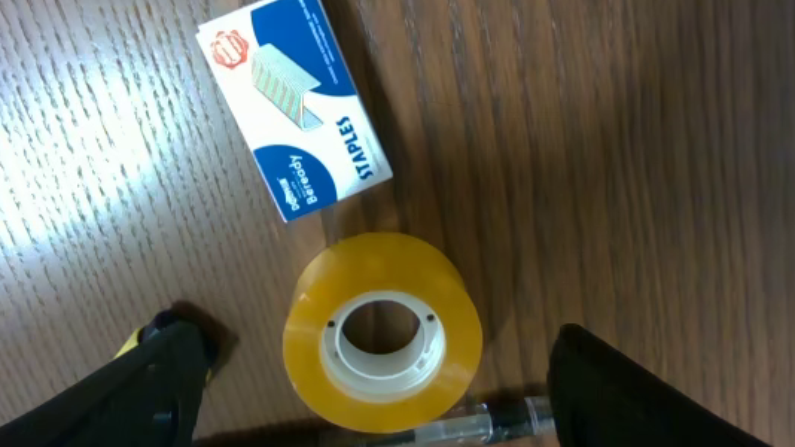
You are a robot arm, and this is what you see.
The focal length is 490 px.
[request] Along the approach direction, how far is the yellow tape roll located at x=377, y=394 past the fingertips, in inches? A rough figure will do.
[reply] ~1 in
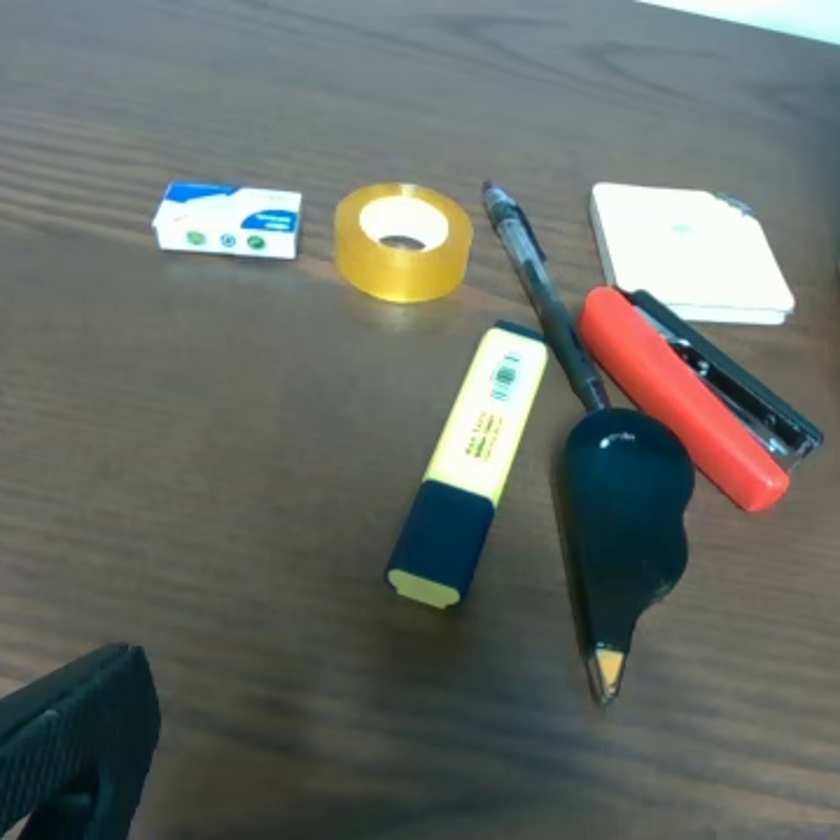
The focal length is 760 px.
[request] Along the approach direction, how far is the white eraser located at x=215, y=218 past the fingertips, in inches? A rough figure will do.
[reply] ~9 in
